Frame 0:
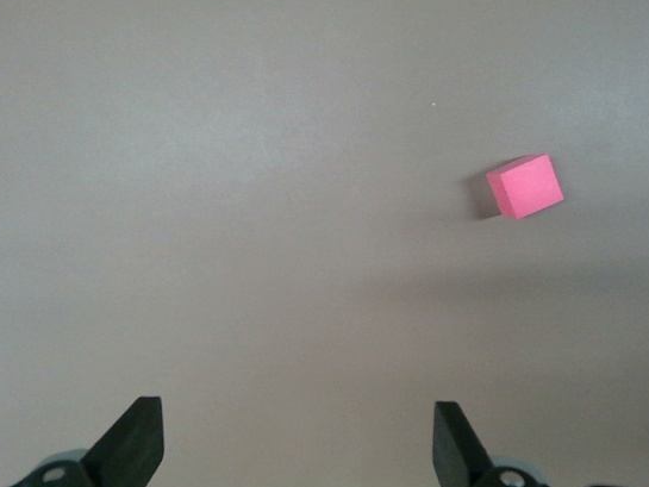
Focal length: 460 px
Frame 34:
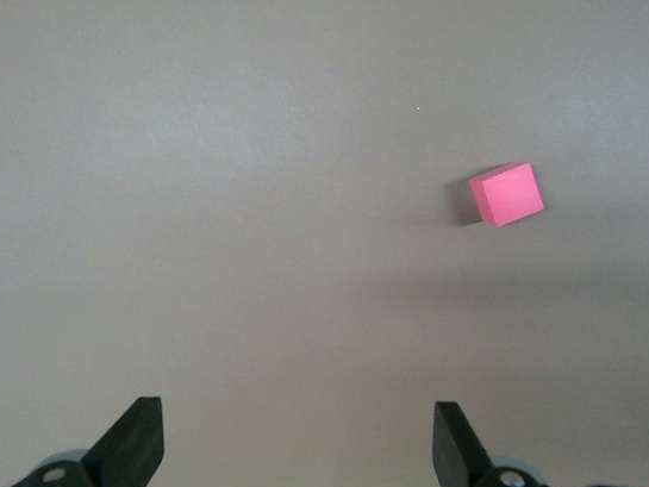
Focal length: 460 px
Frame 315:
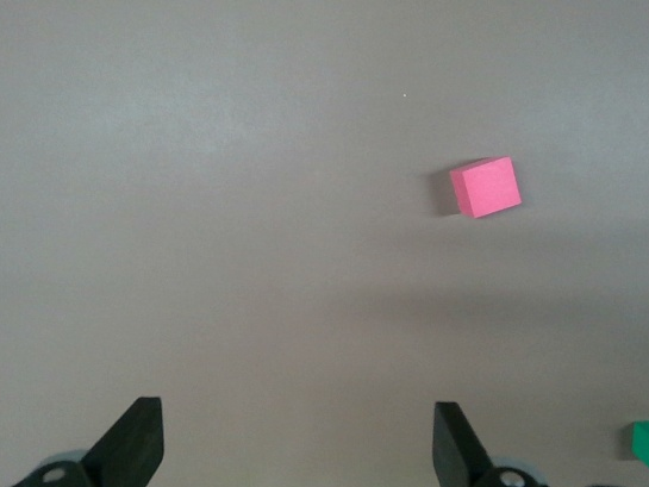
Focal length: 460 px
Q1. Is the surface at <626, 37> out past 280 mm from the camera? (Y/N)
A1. Y

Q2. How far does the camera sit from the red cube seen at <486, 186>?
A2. 551 mm

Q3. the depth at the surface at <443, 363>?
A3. 651 mm

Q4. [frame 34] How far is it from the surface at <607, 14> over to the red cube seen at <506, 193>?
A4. 257 mm

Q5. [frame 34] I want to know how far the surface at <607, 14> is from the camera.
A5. 563 mm

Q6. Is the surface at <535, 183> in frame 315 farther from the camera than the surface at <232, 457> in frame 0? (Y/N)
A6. N

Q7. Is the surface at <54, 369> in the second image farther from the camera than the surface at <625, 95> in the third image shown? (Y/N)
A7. Y

